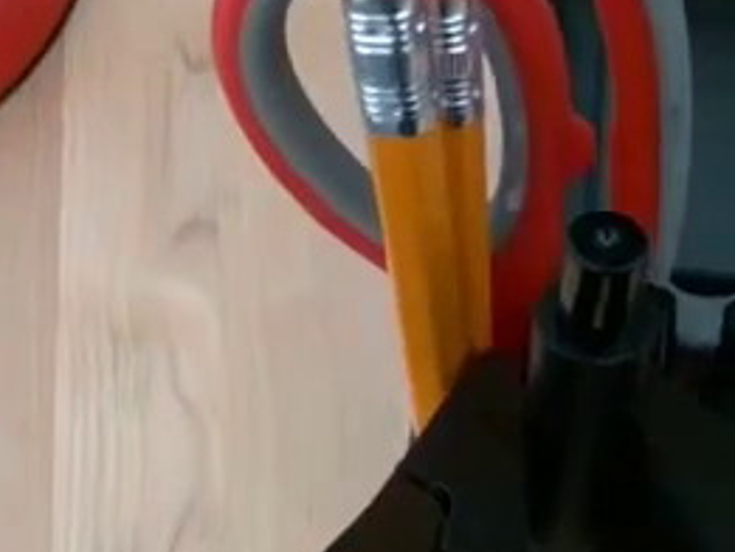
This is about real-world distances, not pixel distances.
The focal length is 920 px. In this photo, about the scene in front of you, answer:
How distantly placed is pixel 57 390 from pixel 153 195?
0.057 m

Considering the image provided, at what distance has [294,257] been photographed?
0.791 feet

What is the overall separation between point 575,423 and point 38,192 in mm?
217

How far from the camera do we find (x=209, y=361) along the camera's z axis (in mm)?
243

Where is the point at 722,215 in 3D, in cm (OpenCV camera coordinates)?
(8.5, -1.4, 20.8)

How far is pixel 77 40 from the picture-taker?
0.271 meters

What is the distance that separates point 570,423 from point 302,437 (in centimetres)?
15.5

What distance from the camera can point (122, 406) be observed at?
0.811ft

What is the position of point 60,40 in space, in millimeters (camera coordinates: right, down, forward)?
(-88, -68, 273)

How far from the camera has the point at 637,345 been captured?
0.080m

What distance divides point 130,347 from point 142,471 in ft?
0.105

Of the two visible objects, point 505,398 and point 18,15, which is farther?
point 18,15

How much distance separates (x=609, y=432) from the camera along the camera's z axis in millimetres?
84

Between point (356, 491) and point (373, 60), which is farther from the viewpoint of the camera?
point (356, 491)

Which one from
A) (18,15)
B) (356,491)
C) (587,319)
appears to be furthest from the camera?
(18,15)

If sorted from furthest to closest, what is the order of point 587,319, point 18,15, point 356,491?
point 18,15
point 356,491
point 587,319

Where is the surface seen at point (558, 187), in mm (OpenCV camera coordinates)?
(20, -9, 95)

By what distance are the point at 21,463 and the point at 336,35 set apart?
14.0cm

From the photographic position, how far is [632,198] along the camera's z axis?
9.3 cm

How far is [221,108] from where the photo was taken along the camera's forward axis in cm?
25.4

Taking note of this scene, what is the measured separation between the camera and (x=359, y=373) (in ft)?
0.758

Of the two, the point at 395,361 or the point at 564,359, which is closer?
the point at 564,359
